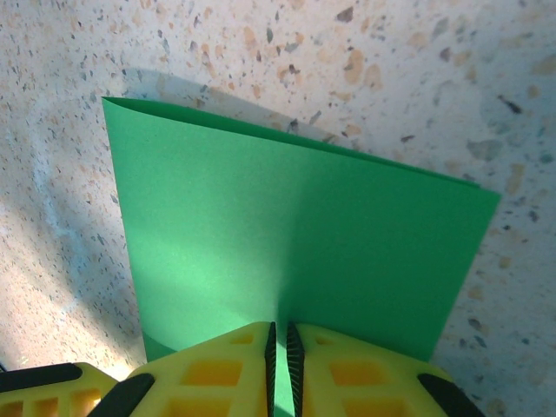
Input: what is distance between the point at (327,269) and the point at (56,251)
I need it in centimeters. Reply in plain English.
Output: Between the point at (327,269) and the point at (56,251), the distance is 15.6 cm.
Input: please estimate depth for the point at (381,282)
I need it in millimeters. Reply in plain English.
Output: Looking through the camera, the point at (381,282) is about 72 mm away.
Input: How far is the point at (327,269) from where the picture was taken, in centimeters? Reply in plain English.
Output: The range from the camera to the point at (327,269) is 7.8 cm.
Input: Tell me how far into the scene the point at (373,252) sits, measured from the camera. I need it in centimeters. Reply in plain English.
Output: The camera sees the point at (373,252) at a depth of 7.0 cm.
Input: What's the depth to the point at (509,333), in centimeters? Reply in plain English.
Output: The depth of the point at (509,333) is 6.1 cm.
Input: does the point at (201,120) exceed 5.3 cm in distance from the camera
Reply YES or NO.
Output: YES
